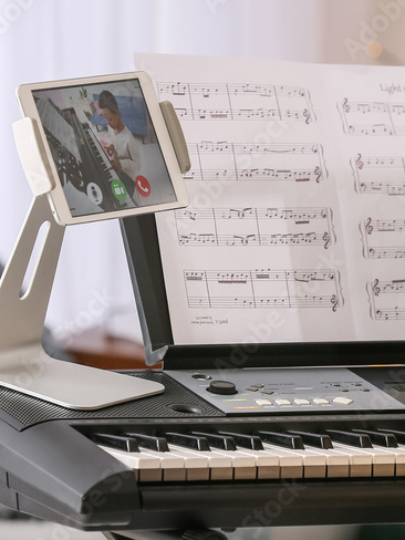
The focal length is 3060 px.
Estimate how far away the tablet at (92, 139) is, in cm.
311.3
